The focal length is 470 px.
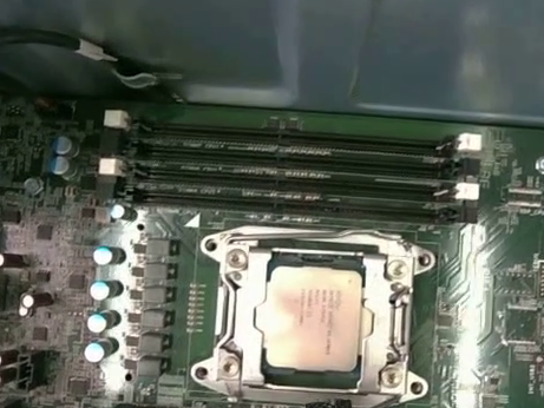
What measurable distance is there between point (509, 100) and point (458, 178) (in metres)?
0.036

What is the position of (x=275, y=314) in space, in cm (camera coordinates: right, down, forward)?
(0.2, 4.7, 19.6)

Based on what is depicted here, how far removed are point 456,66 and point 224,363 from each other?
14.6cm

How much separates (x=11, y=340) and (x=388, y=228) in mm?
173

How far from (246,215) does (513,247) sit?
0.120 meters

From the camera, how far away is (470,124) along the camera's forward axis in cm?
20.8

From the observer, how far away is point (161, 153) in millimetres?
213

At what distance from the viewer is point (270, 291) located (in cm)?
19.7

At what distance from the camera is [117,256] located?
20.8cm

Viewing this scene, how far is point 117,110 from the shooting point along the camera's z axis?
0.199 metres

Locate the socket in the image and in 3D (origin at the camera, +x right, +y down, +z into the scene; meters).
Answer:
(315, 311), at (0.018, 0.045, 0.194)

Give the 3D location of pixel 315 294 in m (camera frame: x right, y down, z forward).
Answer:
(0.018, 0.038, 0.195)

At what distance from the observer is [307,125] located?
0.697 ft

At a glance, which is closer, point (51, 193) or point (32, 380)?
point (32, 380)

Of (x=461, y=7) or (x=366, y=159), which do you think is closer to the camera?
(x=461, y=7)

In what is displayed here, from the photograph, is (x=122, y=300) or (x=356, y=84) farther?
(x=122, y=300)

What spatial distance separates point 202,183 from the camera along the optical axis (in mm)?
210

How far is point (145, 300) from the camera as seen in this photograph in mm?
200
